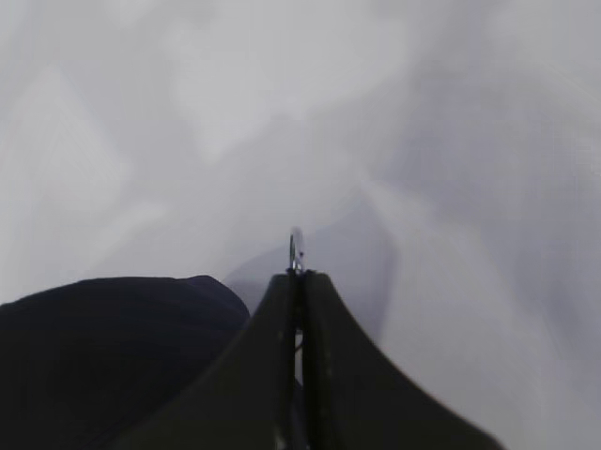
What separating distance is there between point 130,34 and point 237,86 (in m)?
0.15

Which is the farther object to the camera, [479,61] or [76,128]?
[76,128]

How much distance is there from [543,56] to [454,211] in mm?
124

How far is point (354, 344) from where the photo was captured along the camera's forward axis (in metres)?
0.08

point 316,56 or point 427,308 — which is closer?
point 427,308

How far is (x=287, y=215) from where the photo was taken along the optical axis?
334 mm

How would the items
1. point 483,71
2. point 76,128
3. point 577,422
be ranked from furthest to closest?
point 76,128 → point 483,71 → point 577,422

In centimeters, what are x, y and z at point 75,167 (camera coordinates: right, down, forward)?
(-20.6, -3.7, 42.2)

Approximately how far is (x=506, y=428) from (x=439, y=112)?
0.658 feet

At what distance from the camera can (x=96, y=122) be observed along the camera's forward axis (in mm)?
435

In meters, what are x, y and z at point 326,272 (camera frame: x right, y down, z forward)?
(0.016, 0.043, 0.309)

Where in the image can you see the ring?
(297, 251)

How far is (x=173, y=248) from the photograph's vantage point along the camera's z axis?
1.171ft

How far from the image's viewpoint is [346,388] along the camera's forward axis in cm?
7.0

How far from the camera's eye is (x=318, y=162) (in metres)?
0.34

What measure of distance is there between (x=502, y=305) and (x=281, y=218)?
0.508 feet

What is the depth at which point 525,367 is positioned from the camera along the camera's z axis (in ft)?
0.82

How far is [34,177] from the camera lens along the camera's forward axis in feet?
1.42
